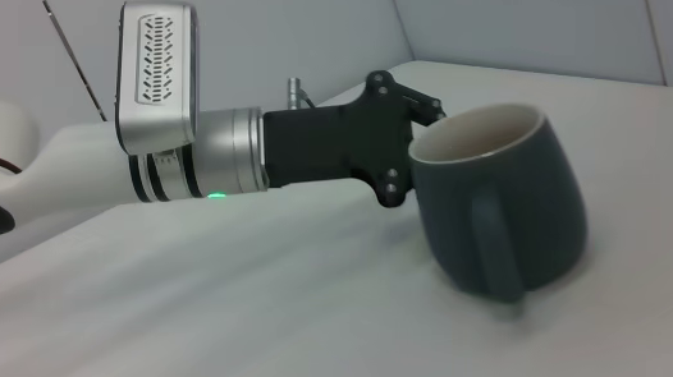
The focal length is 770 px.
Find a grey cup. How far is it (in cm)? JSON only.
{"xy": [500, 200], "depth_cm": 41.4}
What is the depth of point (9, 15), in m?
0.777
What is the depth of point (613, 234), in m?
0.461
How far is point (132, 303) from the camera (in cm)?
61.1
